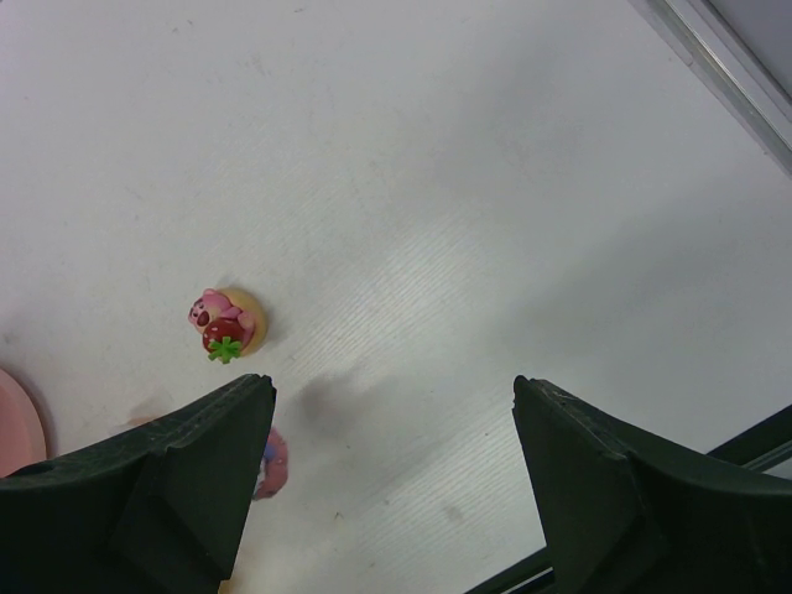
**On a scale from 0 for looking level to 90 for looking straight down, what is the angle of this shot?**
75°

